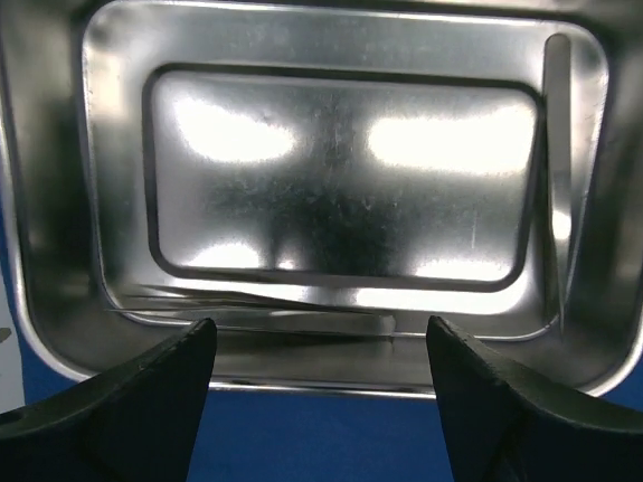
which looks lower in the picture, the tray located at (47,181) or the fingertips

the fingertips

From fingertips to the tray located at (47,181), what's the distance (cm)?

12.5

